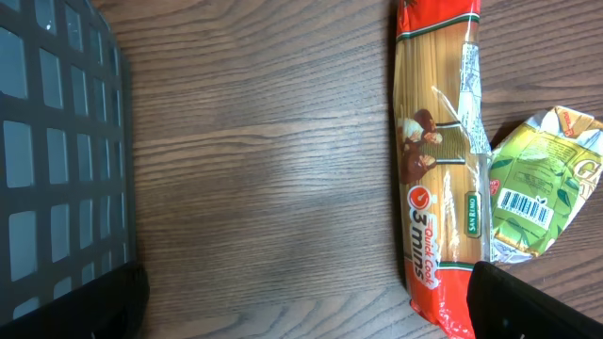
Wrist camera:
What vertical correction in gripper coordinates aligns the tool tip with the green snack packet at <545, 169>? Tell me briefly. Move 3.0 cm down.
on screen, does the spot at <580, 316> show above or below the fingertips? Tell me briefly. In the image, the spot at <580, 316> is below the fingertips.
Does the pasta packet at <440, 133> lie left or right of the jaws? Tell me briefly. For the pasta packet at <440, 133>, it's right.
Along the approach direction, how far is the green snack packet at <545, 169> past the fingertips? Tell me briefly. Estimated 14.1 cm.
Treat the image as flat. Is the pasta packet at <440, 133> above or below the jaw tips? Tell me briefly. In the image, the pasta packet at <440, 133> is above the jaw tips.
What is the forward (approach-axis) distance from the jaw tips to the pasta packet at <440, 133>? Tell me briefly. The pasta packet at <440, 133>: 14.3 cm.
